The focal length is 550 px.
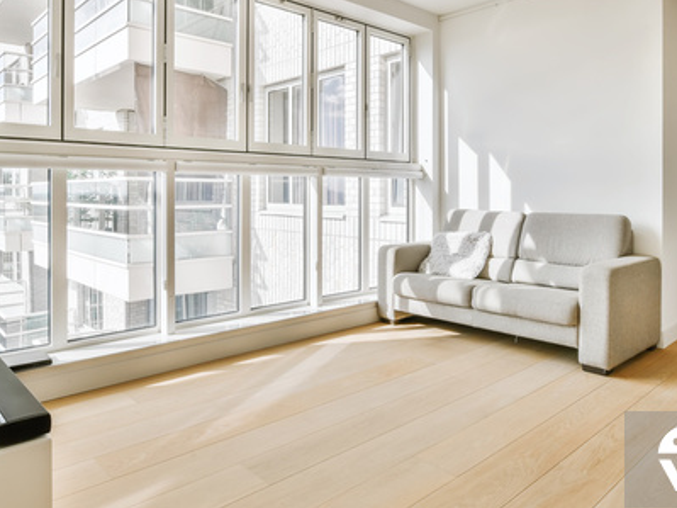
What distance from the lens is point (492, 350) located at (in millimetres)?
3720

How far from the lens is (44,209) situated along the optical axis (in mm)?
3123

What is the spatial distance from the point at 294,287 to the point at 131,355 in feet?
4.85

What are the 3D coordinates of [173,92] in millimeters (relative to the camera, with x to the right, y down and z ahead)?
(-1047, -1036, 3473)

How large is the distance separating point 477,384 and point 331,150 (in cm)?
224

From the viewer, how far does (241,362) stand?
3.55m

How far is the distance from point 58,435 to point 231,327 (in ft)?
4.44

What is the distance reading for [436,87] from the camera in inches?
196

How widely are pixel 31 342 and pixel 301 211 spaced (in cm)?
204

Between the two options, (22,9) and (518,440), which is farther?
(22,9)

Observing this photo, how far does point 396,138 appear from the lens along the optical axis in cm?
515

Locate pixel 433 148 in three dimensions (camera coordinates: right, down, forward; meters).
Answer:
(0.89, -0.98, 5.00)

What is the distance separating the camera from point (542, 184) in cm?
430

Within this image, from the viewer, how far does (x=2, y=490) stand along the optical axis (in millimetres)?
1225

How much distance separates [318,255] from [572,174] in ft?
6.76

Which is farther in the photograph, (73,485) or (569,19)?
(569,19)

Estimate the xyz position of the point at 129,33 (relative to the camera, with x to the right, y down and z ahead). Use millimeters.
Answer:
(-1283, -1365, 3330)

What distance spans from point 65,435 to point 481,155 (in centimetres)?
367

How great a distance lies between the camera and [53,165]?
9.83 ft

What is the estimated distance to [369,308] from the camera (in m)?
4.53

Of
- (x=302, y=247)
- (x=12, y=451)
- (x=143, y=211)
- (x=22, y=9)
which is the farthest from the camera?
(x=302, y=247)

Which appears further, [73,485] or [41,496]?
[73,485]

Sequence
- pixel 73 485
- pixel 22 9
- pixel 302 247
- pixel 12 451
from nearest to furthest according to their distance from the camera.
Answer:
pixel 12 451, pixel 73 485, pixel 22 9, pixel 302 247
